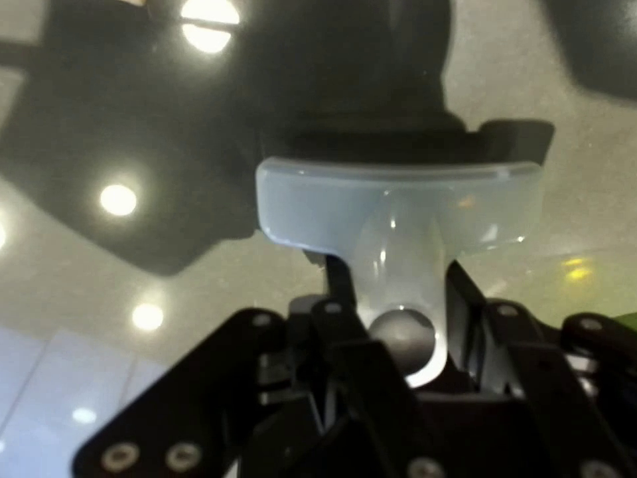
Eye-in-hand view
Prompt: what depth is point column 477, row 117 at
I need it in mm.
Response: Approx. 163 millimeters.

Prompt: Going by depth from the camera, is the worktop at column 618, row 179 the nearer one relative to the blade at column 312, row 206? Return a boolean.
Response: False

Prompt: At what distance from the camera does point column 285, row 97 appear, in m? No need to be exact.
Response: Approx. 0.16 meters.

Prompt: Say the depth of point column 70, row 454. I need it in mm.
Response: Approx. 259 millimeters.

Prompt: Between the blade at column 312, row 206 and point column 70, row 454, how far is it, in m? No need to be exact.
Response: Approx. 0.21 meters.

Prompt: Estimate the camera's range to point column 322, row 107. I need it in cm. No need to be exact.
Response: Approx. 16 centimeters.

